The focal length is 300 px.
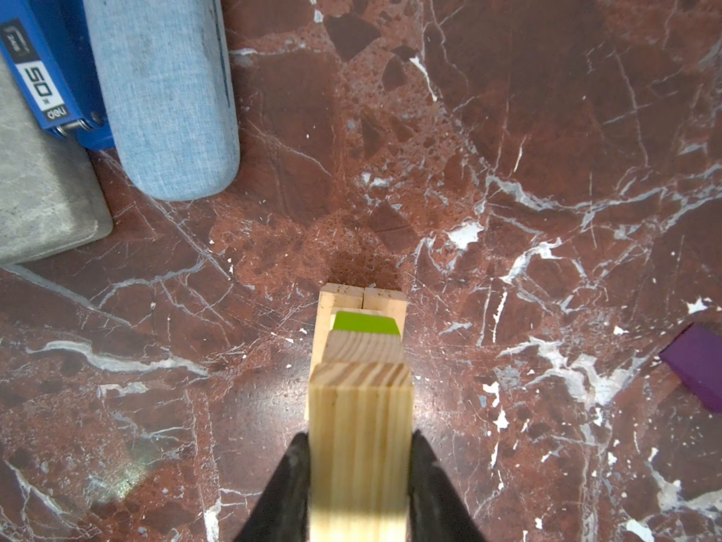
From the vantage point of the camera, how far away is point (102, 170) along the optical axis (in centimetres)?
19.0

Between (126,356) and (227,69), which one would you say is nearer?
(227,69)

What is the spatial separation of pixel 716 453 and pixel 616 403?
81 millimetres

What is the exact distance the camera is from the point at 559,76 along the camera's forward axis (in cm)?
18.3

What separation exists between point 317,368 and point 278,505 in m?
0.032

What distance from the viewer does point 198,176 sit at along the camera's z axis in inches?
6.32

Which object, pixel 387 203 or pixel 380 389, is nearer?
pixel 380 389

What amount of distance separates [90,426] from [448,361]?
0.848 feet

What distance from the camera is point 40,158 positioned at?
15.7 cm

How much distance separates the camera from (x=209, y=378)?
20.9cm

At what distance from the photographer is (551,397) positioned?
0.692 ft

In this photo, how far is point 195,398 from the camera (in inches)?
8.33

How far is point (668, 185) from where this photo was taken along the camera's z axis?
19.1cm

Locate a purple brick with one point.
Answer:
(721, 368)

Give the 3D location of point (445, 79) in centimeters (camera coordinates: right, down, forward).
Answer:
(5.0, -10.6, 18.3)

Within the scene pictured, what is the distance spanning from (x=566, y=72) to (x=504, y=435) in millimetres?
220

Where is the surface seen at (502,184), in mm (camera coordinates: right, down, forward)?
(87, -50, 191)

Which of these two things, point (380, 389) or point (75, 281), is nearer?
point (380, 389)
